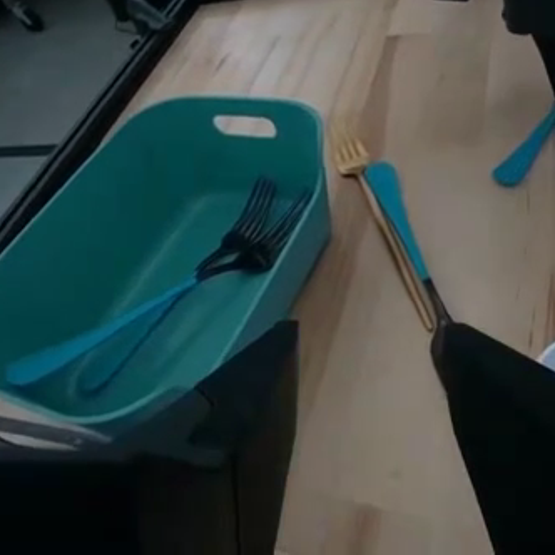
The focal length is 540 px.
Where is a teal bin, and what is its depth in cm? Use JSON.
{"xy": [121, 236], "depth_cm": 35.3}
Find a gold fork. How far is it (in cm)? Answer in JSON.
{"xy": [351, 154], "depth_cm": 39.1}
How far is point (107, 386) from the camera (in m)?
0.31
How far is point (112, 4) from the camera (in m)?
2.86
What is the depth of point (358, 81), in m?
0.45
